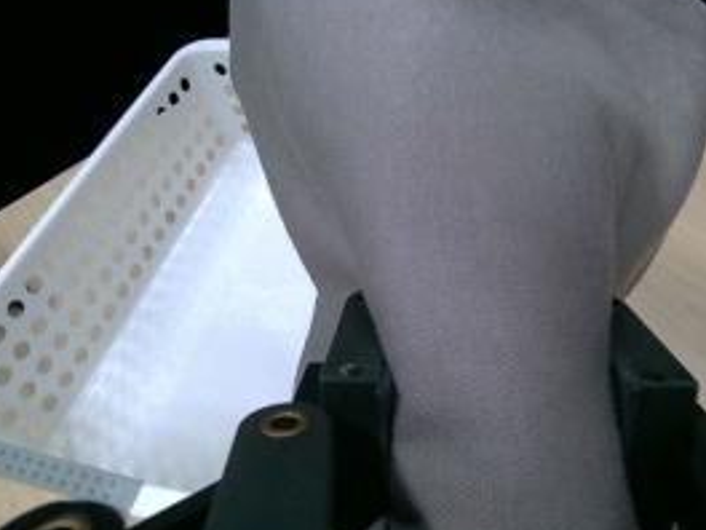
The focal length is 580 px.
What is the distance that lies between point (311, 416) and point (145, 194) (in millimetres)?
313

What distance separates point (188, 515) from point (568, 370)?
0.049 meters

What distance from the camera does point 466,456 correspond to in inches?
2.82

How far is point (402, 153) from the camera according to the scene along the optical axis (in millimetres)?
80

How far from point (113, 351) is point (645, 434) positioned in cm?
32.1

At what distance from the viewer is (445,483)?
0.072 m

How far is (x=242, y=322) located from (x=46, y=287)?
95mm

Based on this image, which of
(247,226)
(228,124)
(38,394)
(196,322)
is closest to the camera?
(38,394)

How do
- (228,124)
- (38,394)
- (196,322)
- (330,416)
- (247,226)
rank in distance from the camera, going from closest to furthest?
(330,416)
(38,394)
(196,322)
(247,226)
(228,124)

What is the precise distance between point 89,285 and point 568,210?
30.1cm

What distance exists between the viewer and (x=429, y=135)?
0.261 feet

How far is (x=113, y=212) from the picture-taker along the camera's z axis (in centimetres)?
33.8

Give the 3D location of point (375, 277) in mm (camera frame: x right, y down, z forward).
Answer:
(3, 2, 82)

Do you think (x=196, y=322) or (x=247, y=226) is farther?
(x=247, y=226)

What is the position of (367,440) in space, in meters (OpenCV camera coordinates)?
(0.002, 0.023, 0.075)

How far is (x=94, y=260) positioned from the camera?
328mm

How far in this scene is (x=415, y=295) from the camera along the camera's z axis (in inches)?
3.06

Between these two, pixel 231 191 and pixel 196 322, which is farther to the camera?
pixel 231 191

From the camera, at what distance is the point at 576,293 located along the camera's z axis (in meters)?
0.077

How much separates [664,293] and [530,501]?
0.247 metres

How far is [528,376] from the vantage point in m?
0.072

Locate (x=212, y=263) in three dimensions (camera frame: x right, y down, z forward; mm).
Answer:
(-83, -1, 362)

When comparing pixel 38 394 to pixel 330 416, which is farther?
pixel 38 394
